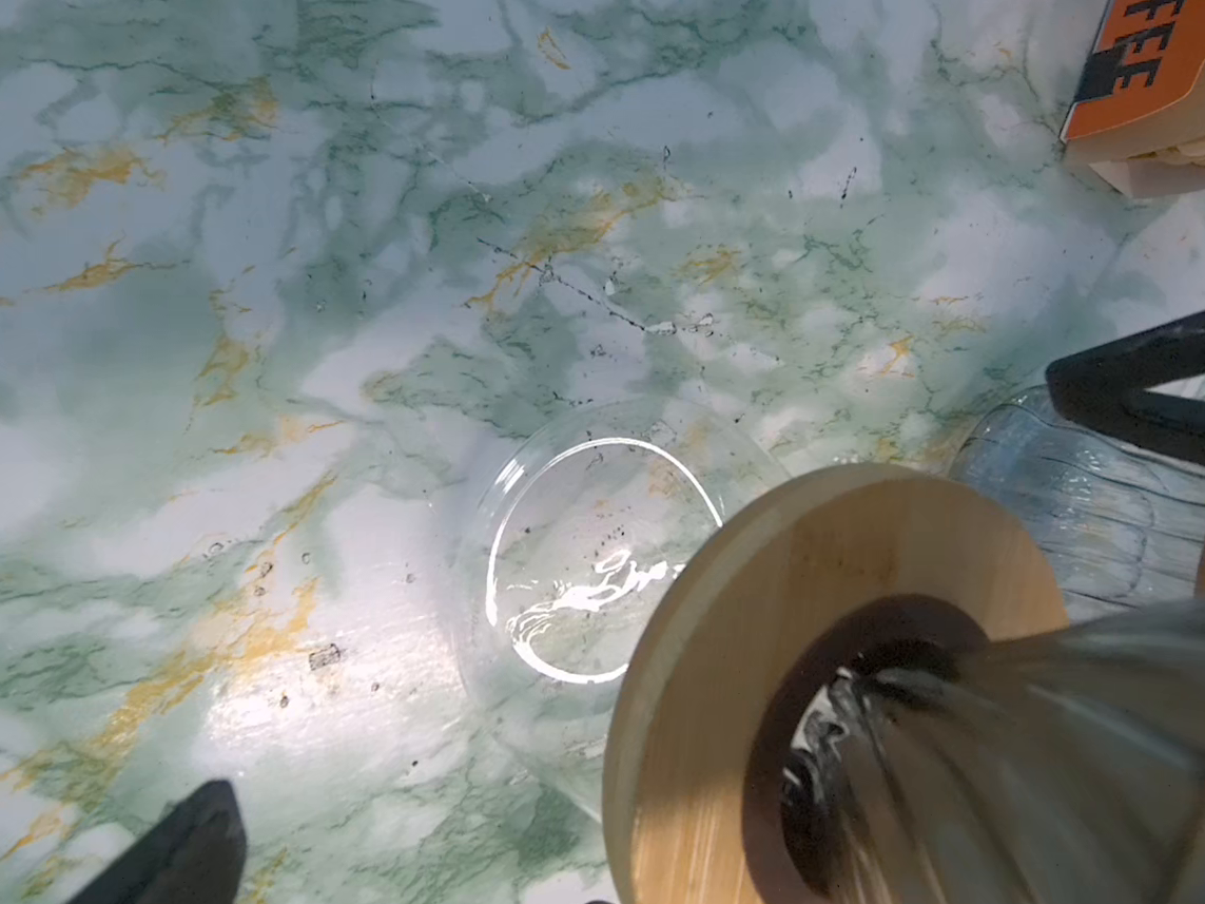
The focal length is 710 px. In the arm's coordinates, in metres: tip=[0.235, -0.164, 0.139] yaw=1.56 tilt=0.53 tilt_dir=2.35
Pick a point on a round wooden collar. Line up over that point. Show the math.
Round wooden collar: pixel (873, 554)
Going straight down, the gripper lands at: (409, 547)
Error right in the image ≈ 0.058 m
Error up in the image ≈ 0.026 m
Image right, in the arm's axes = (cos(yaw), sin(yaw)) = (cos(1.56), sin(1.56)) = (0.011, 1.000)
Image up, in the arm's axes = (-sin(yaw), cos(yaw)) = (-1.000, 0.011)
Move = error right × image right + error up × image up = 0.058 × (0.011, 1.000) + 0.026 × (-1.000, 0.011) = (-0.025, 0.058) m
Goal = tip + move = (0.235, -0.164) + (-0.025, 0.058) = (0.210, -0.106) m
Distance to move = √((-0.025)² + 0.058²) = 0.063 m
Lined up already (within 0.02 m)? 0.063 ≥ 0.02, so no
